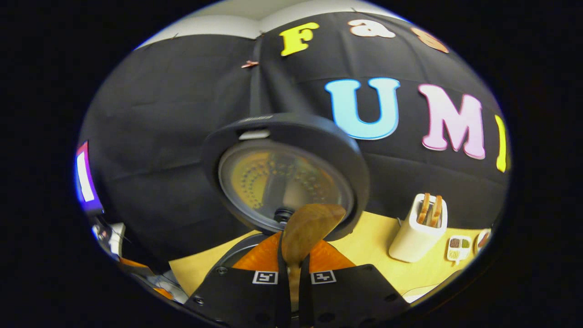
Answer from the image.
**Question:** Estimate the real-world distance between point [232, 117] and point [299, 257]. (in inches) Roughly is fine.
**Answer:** 37

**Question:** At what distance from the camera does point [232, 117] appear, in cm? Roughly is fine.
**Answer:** 82

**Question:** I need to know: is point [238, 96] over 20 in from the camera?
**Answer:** yep

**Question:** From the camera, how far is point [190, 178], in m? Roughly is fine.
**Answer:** 0.69

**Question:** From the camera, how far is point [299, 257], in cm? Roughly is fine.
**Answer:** 8

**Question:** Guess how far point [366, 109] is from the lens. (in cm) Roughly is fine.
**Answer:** 55

